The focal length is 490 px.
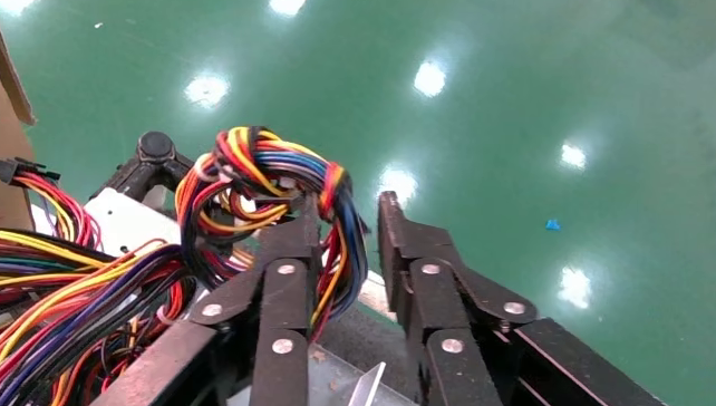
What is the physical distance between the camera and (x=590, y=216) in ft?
6.903

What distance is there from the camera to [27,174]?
9.93 inches

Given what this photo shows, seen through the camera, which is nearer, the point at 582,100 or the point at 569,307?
the point at 569,307

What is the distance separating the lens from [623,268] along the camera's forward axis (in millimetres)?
2010

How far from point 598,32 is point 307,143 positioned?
8.063 ft

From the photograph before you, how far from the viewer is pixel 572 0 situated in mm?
3345

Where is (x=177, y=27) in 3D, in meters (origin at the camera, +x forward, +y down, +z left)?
(1.704, -0.636, 0.652)

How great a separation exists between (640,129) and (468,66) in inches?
41.86

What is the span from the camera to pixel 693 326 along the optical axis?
1.993m

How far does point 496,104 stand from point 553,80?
550 millimetres

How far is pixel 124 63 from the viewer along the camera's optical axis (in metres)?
1.516

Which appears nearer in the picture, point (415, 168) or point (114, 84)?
point (114, 84)

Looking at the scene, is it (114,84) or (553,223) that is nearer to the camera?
(114,84)

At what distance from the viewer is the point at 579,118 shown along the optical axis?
8.265 feet

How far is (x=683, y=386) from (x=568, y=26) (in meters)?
2.154

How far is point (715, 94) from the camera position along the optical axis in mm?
3412

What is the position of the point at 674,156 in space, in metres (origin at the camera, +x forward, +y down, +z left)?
(2.699, -0.245, -1.661)

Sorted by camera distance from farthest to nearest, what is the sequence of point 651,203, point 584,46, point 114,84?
point 584,46
point 651,203
point 114,84

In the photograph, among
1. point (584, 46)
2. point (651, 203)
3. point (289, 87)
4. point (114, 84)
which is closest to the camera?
point (114, 84)

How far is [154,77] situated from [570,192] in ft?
5.633

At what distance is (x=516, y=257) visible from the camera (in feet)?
5.895

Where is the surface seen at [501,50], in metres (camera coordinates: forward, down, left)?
(2.583, -0.789, -0.735)

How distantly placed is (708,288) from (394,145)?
4.913 feet
